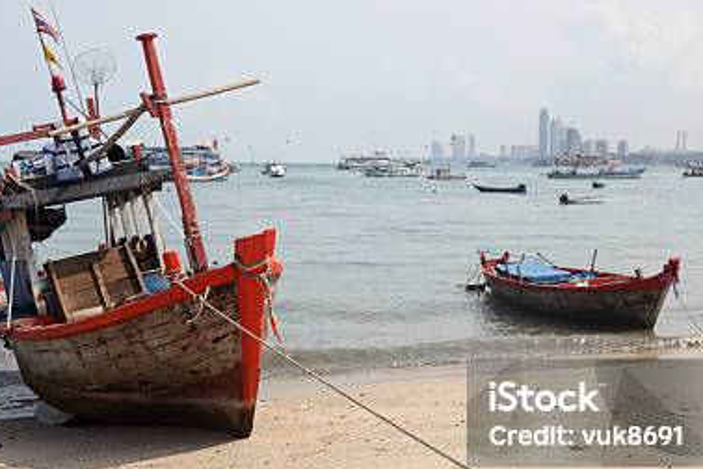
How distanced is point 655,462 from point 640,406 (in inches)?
113

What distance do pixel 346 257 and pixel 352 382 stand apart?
21682mm

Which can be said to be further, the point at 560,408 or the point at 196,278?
the point at 560,408

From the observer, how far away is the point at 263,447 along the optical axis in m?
10.9

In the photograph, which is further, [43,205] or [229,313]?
[43,205]

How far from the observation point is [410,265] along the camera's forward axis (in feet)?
115

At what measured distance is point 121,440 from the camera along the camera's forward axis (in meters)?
11.5

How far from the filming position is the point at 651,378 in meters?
14.6

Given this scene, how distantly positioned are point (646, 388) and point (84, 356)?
25.3 ft

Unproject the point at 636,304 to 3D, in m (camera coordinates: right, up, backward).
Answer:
(5.71, -1.40, -19.57)

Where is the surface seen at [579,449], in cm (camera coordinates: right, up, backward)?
(237, -224, -1013)

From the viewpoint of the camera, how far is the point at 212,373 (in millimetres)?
11040

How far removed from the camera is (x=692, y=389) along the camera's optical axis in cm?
1351

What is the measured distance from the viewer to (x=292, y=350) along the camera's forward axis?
18691 mm

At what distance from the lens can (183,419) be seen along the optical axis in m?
11.6

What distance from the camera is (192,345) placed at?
10865 mm

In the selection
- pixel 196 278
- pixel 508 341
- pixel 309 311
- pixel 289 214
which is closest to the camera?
pixel 196 278

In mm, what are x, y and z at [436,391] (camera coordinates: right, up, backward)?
(1223, -2273, -14127)

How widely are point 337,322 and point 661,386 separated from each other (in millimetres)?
9655

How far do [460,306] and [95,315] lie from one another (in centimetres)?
1444

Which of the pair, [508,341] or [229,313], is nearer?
[229,313]

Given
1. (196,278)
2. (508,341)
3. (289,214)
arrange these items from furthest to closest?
(289,214), (508,341), (196,278)

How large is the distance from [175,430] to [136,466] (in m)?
1.39
